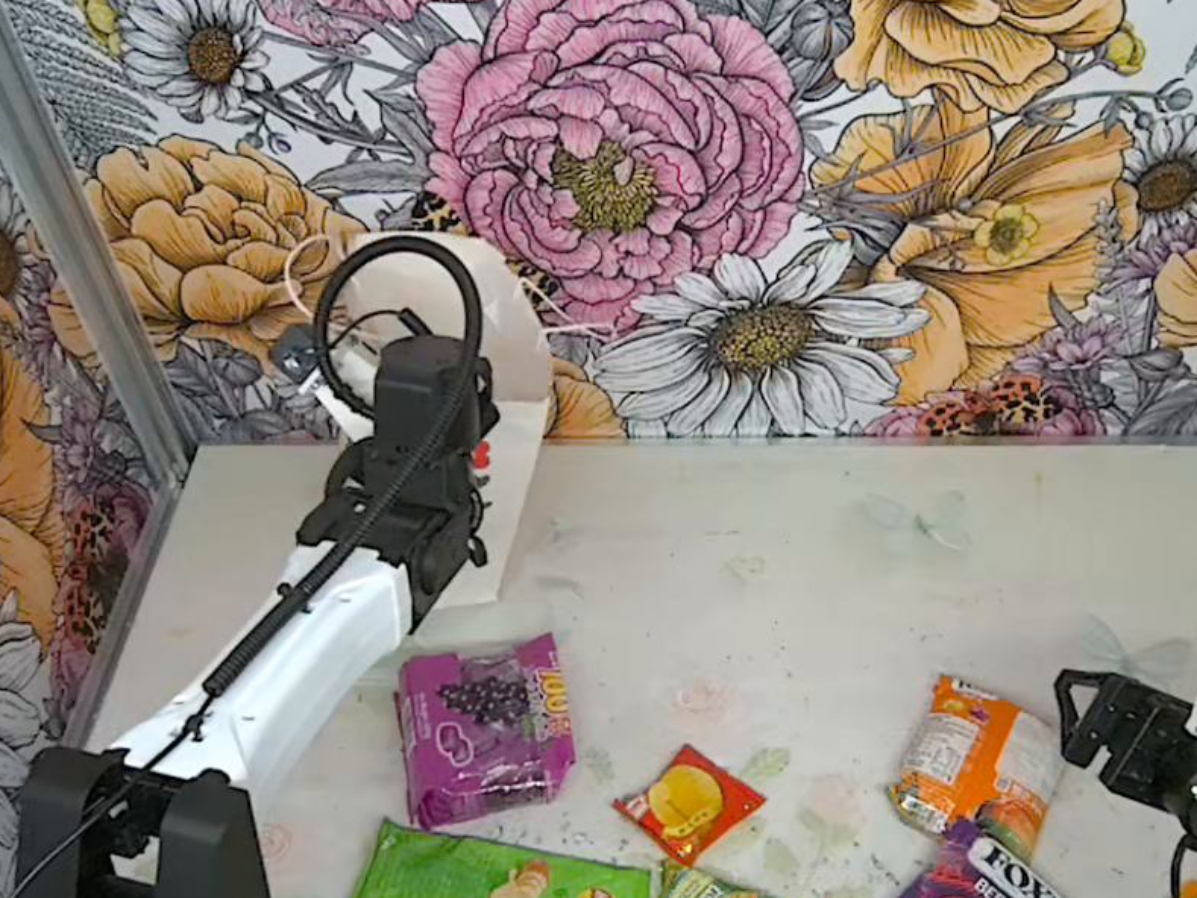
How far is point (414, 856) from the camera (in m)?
0.909
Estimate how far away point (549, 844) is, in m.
0.945
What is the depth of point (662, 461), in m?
0.889
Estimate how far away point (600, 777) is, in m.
0.973
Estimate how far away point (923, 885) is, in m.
0.896
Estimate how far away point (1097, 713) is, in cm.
72.6
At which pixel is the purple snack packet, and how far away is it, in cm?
(492, 736), 94.1 cm
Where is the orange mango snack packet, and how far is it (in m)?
(973, 750), 0.961 m
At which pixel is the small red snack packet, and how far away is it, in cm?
(692, 807), 94.4 cm
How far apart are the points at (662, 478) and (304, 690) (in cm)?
40.2
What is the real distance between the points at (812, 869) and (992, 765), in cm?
17.2
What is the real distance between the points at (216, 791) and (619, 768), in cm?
53.9
